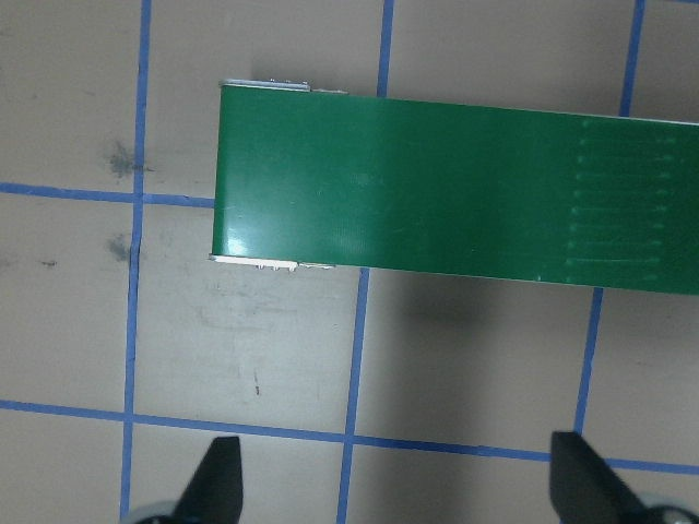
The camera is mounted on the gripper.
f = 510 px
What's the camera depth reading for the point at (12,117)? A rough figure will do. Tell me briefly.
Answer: Maybe 52 centimetres.
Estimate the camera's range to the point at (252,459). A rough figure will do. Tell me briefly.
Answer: It's roughly 55 centimetres from the lens.
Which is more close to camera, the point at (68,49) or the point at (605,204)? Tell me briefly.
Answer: The nearer one is the point at (605,204).
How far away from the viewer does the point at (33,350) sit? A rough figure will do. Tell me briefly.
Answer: It's roughly 54 centimetres from the lens.
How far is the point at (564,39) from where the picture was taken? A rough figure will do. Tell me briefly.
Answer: 50 centimetres, roughly.
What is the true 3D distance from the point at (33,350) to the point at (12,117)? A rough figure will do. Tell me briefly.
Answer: About 25 centimetres, straight-line.
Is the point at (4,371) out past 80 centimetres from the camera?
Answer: no
